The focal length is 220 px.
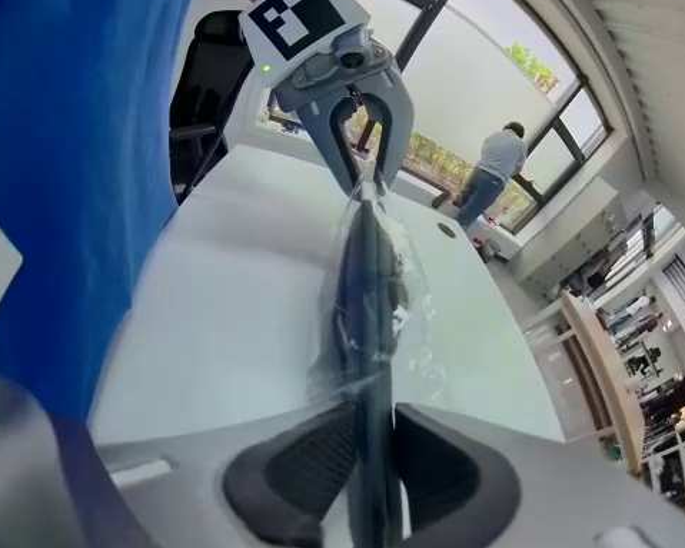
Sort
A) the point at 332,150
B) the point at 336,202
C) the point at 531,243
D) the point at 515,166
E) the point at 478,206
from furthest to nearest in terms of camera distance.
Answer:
the point at 531,243 → the point at 478,206 → the point at 515,166 → the point at 336,202 → the point at 332,150

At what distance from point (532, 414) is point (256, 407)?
1.270 ft

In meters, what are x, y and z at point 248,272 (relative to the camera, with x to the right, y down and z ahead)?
(-0.102, -0.003, 0.229)

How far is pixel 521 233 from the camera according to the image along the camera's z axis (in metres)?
2.576

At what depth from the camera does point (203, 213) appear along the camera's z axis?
26.3 cm

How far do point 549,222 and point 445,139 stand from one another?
6.172ft

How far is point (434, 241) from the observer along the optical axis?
1.429ft

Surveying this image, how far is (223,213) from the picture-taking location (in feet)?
0.902

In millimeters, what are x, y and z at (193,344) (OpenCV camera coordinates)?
(-129, 56, 164)

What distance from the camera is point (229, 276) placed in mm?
218

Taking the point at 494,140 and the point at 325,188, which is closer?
the point at 325,188

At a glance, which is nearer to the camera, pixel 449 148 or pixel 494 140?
pixel 494 140

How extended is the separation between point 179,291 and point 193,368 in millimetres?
79

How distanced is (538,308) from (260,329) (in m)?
3.615

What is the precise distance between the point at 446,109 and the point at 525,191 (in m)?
1.606

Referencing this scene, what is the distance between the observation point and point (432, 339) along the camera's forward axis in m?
0.256

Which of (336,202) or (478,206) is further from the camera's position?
(478,206)

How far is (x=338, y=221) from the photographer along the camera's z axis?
0.350m

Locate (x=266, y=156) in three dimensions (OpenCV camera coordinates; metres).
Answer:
(-0.162, -0.245, 0.425)

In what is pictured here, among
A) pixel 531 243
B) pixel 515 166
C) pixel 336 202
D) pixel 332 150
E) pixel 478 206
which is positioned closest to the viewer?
pixel 332 150

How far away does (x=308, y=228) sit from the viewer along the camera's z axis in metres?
0.312

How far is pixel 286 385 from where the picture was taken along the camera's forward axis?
0.167m

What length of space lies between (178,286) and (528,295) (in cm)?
366.0
